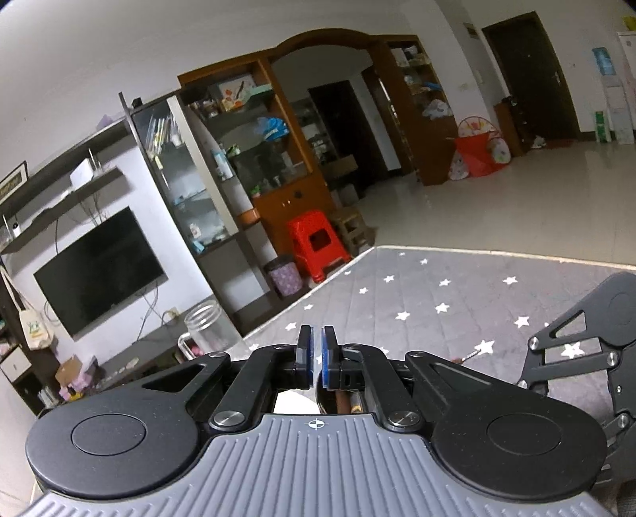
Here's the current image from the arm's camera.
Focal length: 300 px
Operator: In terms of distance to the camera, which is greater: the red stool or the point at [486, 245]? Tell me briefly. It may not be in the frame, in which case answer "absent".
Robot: The red stool is deeper.
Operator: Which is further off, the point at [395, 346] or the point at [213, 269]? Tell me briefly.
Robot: The point at [213, 269] is more distant.
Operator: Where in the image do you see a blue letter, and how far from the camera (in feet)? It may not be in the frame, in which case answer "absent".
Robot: absent
